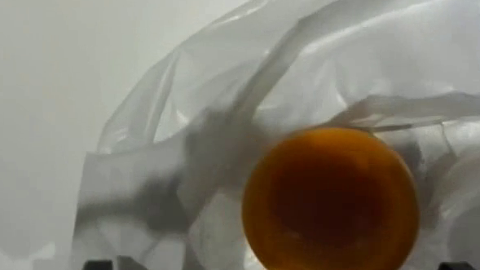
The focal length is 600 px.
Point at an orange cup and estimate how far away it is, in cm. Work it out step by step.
Location: (332, 214)
Endpoints: (242, 212), (418, 212)
Size in pixels = 418 − 242 = 176 px
Real size ≈ 4.9 cm
Depth = focal length × real size / size in pixels = 600 × 4.9 / 176 = 16.7 cm
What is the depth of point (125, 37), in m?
0.24
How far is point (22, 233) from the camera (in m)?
0.29
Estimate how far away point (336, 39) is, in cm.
15.7
